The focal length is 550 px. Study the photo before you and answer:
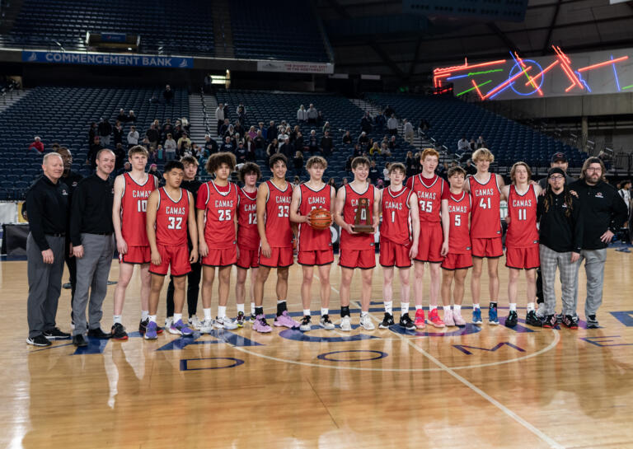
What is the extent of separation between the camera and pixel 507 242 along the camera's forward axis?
6.01 meters

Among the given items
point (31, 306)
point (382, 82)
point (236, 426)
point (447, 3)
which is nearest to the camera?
point (236, 426)

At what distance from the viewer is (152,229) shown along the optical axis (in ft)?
17.4

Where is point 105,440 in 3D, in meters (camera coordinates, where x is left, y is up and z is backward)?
(1.25, -1.28, -3.27)

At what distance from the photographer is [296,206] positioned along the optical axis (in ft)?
18.7

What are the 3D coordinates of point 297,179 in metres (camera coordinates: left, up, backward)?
(0.44, 1.03, -12.55)

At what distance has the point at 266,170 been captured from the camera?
17.0 metres

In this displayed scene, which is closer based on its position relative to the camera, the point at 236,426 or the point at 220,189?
the point at 236,426

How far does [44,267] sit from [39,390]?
1459 mm

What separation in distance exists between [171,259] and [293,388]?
1995 millimetres

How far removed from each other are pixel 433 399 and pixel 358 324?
228cm

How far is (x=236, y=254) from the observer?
5758mm

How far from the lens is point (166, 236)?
5387mm

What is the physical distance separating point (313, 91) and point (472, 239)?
77.1 ft

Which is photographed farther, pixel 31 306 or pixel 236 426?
pixel 31 306

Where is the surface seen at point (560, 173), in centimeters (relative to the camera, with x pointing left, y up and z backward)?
(-259, 54, -585)

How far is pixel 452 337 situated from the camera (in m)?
5.56

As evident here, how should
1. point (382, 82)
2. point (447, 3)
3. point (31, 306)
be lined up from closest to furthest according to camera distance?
1. point (31, 306)
2. point (447, 3)
3. point (382, 82)

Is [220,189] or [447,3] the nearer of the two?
[220,189]

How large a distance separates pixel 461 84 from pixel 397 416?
1153 inches

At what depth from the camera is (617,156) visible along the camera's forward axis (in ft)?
82.9

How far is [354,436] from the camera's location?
10.9 feet

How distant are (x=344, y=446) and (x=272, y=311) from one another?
12.0 feet
